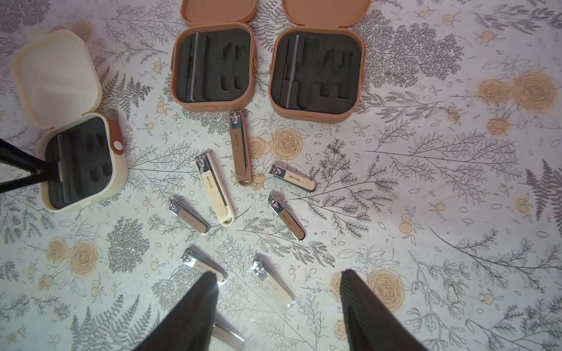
Lining up the fingers on the cream case @ [53, 71] means moving them 33.3 cm left and 8.3 cm up.
Distance from the claw tips to the gold clipper @ [282, 173] is estimated at 14.4 cm.
Right now, the cream-handled clipper @ [221, 205] is 15.3 cm from the gripper tips.
